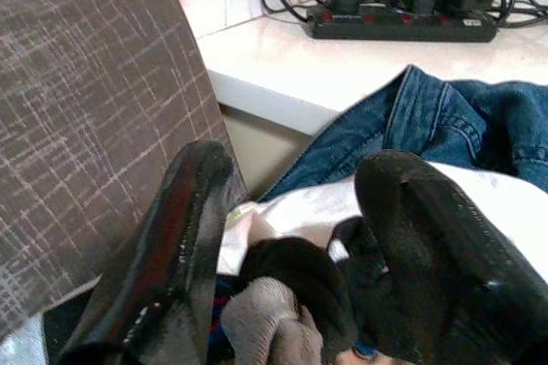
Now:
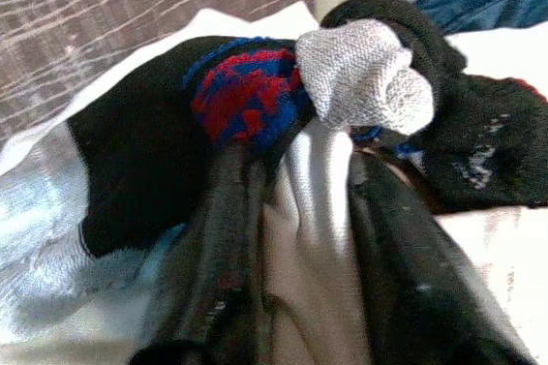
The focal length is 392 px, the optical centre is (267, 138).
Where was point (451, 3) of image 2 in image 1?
[342, 141]
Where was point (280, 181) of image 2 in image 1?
out of view
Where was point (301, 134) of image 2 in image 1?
out of view
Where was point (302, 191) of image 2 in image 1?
out of view
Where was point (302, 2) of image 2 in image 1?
hidden
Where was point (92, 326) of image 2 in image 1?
out of view
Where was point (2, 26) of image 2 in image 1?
out of view
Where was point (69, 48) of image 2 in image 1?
out of view
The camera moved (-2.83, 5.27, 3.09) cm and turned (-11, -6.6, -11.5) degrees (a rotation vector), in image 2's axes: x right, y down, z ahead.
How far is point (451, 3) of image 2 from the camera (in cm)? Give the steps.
In image 1: (342, 141)
Lens distortion: small
With the camera's turn undone = (342, 141) rotated by (11, 6.6, 11.5) degrees = (397, 85)
Disparity in y = 85 - 3 = 82 px
Pixels from centre = 85 - 138 = -53 px
Depth = (focal length × move down - pixels from centre × move ahead) / disparity = (392 × 5.27 - (-53) × 3.09) / 82 = (2065.84 - (-163.77)) / 82 = 2229.61 / 82 = 27.2 cm
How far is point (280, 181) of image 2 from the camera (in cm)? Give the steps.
In image 1: out of view, so can't triangulate
Estimated depth ≈ 8.6 cm
